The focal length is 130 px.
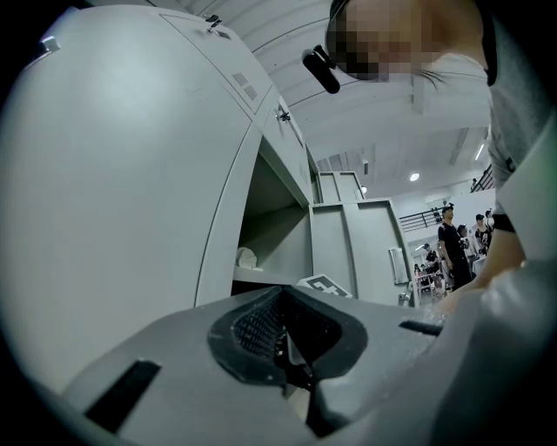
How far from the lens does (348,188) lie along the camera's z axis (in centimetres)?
73.6

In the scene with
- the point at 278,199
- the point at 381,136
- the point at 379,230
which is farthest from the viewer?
the point at 381,136

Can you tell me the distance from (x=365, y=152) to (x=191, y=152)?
17.475ft

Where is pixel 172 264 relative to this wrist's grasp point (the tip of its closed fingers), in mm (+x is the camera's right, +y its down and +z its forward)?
(-71, -28, -46)

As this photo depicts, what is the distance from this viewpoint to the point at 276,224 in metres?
0.451

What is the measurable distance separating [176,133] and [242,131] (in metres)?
0.101

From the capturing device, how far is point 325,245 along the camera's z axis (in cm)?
33.9

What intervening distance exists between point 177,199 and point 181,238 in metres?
0.026

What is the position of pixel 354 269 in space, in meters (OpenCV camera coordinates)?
(0.183, 0.114, 0.281)

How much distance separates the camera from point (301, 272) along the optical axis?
341mm

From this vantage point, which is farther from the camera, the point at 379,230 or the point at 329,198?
the point at 329,198

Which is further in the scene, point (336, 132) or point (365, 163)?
point (365, 163)

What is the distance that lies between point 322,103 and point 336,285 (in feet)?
5.932

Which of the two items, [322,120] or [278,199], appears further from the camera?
[322,120]

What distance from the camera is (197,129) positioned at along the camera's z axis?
0.305ft

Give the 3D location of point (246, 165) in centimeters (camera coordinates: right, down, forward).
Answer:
(-3.9, -7.0, 15.0)

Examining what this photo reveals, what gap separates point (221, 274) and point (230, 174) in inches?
3.68

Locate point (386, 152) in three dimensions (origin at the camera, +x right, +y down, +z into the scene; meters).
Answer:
(3.755, -2.408, 3.483)

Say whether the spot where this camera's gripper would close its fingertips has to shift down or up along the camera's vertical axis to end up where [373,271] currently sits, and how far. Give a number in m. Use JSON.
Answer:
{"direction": "down", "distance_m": 0.068}

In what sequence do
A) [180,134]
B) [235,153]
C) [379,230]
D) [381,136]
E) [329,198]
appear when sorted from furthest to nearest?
[381,136], [329,198], [379,230], [235,153], [180,134]

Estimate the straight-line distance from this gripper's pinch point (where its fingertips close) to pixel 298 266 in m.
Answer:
0.256

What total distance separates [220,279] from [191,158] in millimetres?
97

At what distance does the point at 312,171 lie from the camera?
0.814 m

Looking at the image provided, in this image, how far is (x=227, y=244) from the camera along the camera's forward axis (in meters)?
0.105

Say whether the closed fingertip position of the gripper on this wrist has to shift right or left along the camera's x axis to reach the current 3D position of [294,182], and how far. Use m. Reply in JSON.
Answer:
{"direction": "right", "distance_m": 0.031}

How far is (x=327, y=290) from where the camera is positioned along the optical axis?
6.63 inches

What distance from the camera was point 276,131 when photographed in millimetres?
277
